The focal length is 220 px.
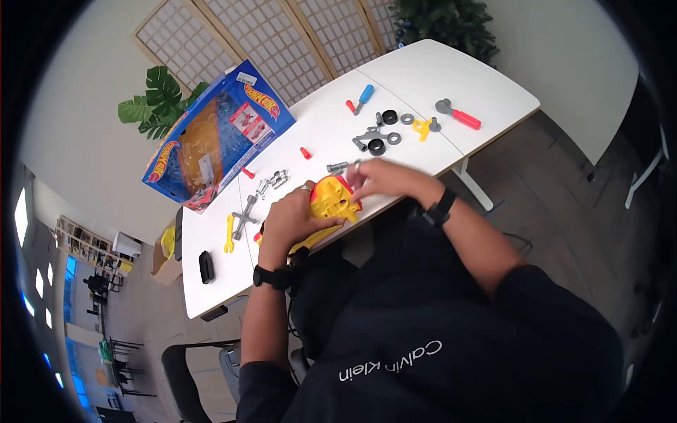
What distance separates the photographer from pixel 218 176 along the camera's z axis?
746 millimetres

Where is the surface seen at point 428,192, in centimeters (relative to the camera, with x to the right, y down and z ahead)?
(13.8, -3.8, 33.8)

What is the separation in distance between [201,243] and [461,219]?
2.614 ft

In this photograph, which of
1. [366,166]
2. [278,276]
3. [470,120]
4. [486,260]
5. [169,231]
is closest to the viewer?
[486,260]

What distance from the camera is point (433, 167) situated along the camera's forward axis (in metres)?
0.471

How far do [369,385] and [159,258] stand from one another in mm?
2224

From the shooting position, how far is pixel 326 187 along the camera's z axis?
39.6cm

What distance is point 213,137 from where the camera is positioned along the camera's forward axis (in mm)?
620

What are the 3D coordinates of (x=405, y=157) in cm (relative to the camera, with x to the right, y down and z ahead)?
(14.6, -13.8, 49.5)

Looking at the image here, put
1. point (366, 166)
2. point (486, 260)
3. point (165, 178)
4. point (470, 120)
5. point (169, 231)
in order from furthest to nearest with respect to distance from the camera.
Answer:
point (169, 231) → point (165, 178) → point (470, 120) → point (366, 166) → point (486, 260)

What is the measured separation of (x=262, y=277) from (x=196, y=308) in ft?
1.581

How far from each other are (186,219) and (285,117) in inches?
24.58

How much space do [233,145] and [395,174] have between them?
24.32 inches

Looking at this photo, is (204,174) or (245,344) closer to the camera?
(245,344)

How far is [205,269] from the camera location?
58.1cm

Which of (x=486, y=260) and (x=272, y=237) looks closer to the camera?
(x=486, y=260)

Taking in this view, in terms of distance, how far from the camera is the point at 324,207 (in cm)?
41.4

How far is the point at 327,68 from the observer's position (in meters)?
1.195

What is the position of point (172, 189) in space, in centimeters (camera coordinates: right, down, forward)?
(-62.8, -9.5, 60.7)

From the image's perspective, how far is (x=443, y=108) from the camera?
0.481 metres

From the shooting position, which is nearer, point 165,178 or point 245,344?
point 245,344

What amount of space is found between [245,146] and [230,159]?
76 mm

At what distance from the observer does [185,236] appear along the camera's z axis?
73.4cm
